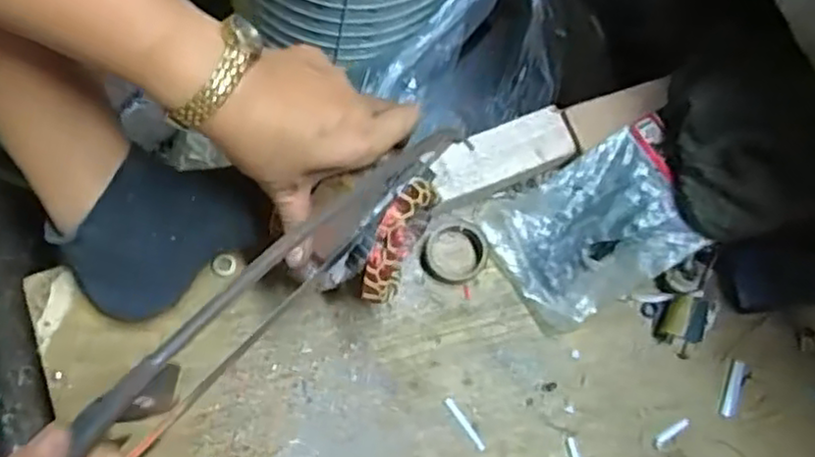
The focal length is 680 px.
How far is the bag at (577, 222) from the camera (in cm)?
49.6
